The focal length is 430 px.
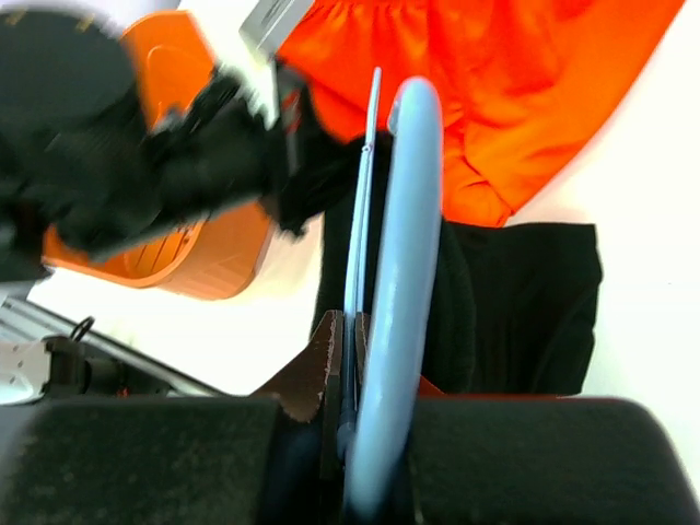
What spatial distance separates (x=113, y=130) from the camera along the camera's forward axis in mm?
162

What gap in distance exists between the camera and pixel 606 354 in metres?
0.46

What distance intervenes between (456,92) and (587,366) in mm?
326

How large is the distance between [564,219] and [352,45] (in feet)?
1.08

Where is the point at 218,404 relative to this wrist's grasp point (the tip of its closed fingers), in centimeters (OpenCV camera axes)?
(-0.9, -0.9, -11.6)

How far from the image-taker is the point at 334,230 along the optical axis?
1.056 feet

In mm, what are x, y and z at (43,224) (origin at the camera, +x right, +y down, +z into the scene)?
(-156, -21, 212)

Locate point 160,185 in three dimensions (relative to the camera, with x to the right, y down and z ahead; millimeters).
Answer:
(-100, -42, 219)

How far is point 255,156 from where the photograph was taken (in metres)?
0.24

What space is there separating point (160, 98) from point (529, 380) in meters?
0.68

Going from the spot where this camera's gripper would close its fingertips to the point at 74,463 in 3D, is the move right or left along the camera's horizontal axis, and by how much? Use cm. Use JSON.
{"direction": "left", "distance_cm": 1.8}

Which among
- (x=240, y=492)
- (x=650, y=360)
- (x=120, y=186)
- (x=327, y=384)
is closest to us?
(x=240, y=492)

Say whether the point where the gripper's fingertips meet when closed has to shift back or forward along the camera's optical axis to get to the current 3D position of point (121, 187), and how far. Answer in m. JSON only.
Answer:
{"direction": "forward", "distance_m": 0.039}

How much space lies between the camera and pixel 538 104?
1.589ft

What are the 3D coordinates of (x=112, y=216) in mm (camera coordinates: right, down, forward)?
(-117, -25, 206)

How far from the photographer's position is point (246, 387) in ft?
1.87

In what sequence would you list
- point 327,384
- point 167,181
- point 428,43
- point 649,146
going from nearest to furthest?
point 327,384, point 167,181, point 428,43, point 649,146

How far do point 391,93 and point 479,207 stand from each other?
7.61 inches

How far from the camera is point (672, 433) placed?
422mm

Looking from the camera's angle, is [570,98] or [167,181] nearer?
[167,181]

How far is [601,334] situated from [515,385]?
0.11 meters

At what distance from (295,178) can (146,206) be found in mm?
85

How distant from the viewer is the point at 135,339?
25.55 inches

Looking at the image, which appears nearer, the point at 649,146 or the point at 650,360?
the point at 650,360

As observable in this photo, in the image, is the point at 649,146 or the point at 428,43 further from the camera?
the point at 649,146

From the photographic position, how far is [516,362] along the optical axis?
0.48 m

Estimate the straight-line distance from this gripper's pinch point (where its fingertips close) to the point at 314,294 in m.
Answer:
0.44
